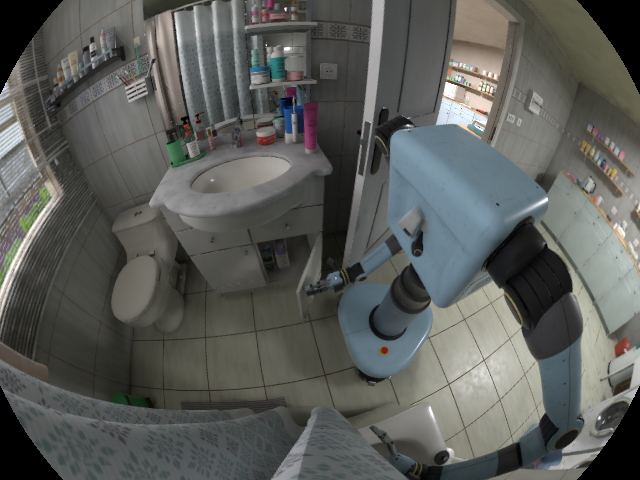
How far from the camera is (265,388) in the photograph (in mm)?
906

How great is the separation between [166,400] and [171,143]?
4.586 feet

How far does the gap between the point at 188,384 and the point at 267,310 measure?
0.698 metres

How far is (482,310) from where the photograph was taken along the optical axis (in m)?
1.173

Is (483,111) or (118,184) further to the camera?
(483,111)

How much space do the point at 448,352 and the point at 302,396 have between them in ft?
2.946

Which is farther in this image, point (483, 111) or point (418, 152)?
point (483, 111)

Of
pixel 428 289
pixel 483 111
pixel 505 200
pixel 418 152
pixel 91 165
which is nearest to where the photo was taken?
pixel 505 200

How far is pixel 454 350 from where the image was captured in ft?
3.319

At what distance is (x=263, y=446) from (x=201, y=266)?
90.2 cm

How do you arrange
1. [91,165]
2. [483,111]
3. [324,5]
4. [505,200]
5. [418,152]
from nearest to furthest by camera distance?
[505,200] < [418,152] < [324,5] < [91,165] < [483,111]

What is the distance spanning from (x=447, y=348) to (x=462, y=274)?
110.5 centimetres

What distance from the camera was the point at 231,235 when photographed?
2.897 ft

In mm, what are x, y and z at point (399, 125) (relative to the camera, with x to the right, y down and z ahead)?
(199, -286, 451)

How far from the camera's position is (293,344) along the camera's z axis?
108.5 centimetres

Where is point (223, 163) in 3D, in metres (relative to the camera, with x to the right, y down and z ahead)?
(-0.423, -0.336, 0.822)

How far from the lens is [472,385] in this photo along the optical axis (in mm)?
837

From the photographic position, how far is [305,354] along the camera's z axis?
1048 mm

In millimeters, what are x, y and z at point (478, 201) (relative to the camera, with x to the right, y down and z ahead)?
(214, -52, 227)

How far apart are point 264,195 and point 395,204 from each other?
378 millimetres

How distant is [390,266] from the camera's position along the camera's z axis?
1451 millimetres

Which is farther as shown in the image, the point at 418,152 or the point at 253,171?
the point at 253,171

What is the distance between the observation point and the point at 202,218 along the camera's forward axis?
0.623 metres
